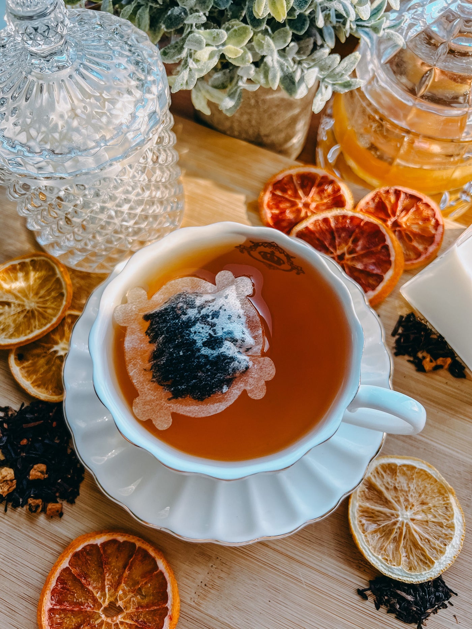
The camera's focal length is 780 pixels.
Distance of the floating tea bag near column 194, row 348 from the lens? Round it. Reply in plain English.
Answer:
About 31 cm from the camera.
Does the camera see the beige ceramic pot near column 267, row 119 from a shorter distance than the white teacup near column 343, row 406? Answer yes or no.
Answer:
No
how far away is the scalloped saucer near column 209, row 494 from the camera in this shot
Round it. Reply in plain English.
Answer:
Depth: 33 cm.
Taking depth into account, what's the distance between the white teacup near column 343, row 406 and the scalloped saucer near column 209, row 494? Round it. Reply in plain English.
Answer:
About 8 cm, straight-line.
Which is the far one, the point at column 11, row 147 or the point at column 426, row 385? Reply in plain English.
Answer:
My answer is the point at column 426, row 385.
